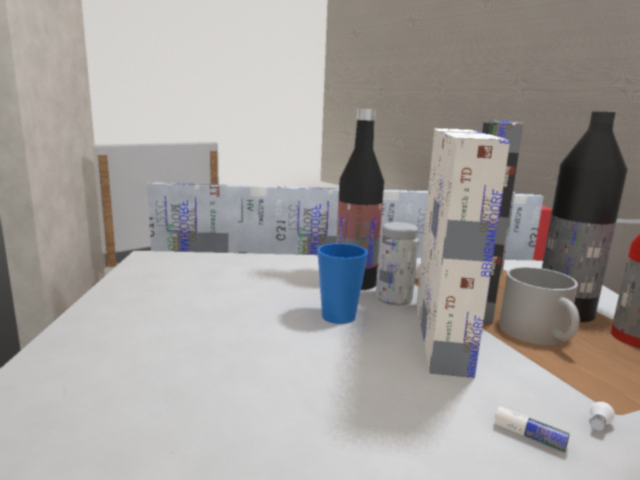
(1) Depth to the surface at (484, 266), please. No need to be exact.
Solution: Its depth is about 0.52 meters.
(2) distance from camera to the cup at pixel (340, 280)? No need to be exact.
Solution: It's roughly 0.66 meters from the lens.
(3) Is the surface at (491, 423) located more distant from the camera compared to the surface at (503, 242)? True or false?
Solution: False.
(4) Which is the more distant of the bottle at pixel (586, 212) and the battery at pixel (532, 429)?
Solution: That would be the bottle.
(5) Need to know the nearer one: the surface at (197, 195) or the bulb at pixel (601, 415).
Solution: Pretty sure it's the bulb at pixel (601, 415).
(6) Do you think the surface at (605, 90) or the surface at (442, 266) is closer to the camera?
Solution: The closer one is the surface at (442, 266).
